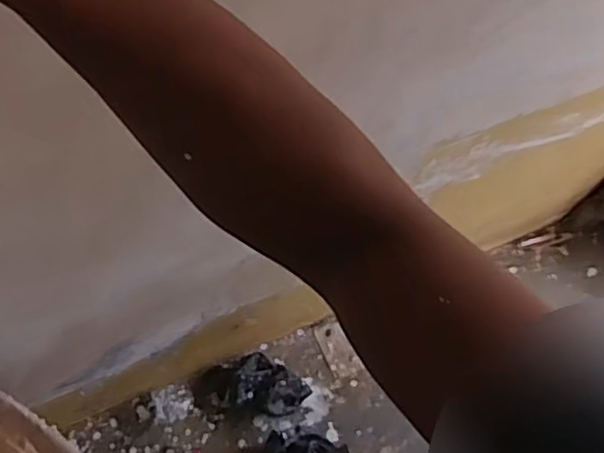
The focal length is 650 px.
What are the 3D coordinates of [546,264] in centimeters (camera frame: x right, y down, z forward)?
(59.5, 8.9, 167.9)

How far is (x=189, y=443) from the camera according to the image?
1391mm

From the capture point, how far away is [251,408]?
4.650 feet

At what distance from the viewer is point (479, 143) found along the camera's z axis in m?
1.048

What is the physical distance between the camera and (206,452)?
54.73 inches

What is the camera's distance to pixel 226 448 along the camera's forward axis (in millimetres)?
1396

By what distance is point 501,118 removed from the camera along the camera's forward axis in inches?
39.33

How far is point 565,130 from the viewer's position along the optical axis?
1.199 m

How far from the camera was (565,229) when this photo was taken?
164.9 cm

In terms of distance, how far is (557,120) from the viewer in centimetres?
113.6

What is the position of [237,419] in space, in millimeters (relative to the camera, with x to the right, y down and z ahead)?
(-142, 409, 1412)

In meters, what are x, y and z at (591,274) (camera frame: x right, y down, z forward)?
(0.704, 0.114, 1.683)
